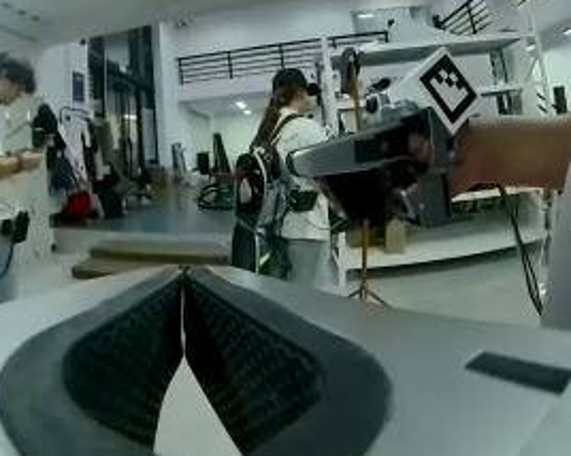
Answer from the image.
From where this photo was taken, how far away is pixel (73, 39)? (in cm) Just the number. 270.3
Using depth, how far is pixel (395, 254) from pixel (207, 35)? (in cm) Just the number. 459.3
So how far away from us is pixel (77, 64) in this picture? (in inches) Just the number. 132.7
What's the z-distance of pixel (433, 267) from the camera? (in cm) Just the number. 296.4
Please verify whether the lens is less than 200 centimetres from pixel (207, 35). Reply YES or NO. NO
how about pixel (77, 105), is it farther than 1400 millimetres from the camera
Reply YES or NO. YES
